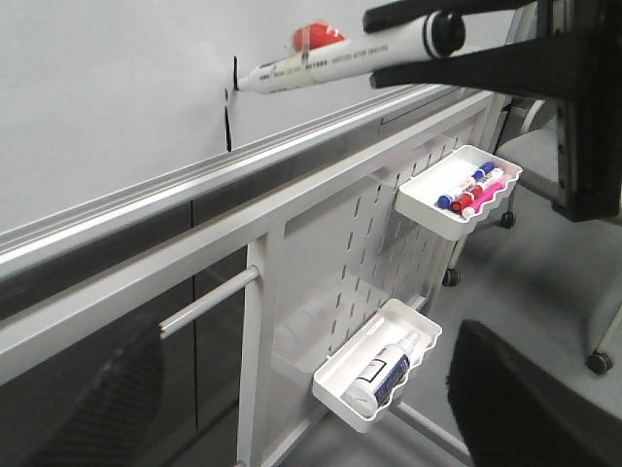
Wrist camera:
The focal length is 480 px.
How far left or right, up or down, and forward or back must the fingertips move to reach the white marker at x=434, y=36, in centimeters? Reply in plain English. Your fingertips get to the white marker at x=434, y=36 if you move the hand 5 centimeters to the right, 7 centimeters up and 9 centimeters forward.
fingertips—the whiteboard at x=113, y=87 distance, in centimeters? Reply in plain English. The separation between the fingertips and the whiteboard measures 15 centimeters.
